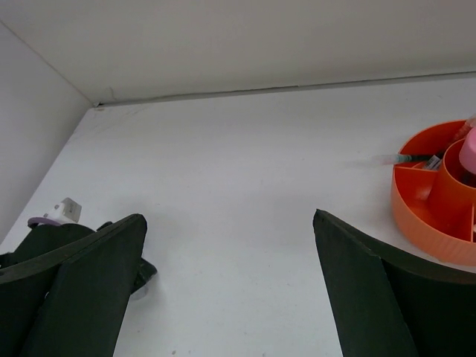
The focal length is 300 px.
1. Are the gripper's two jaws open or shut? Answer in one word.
Open
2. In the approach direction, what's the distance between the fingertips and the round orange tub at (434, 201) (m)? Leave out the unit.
0.103
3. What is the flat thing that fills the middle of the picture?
It is a plain white tabletop.
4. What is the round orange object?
A divided tub
